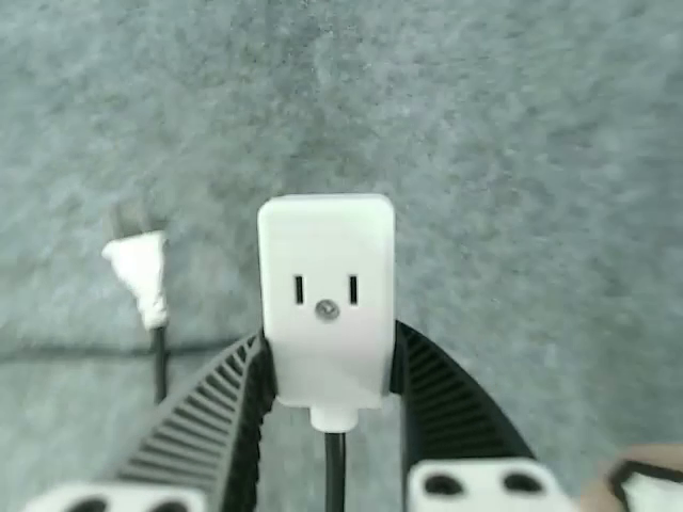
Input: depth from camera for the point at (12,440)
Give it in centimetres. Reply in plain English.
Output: The point at (12,440) is at a depth of 21 cm.
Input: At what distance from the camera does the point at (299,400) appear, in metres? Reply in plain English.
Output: In camera coordinates, the point at (299,400) has a depth of 0.12 m.
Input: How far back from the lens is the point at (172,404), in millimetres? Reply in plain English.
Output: From the lens, the point at (172,404) is about 95 mm away.
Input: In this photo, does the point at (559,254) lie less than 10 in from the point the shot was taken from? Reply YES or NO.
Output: YES
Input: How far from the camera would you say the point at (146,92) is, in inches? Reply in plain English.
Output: In this image, the depth of the point at (146,92) is roughly 8 in.
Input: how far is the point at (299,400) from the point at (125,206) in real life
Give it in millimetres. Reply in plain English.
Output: The distance from the point at (125,206) to the point at (299,400) is 131 mm.
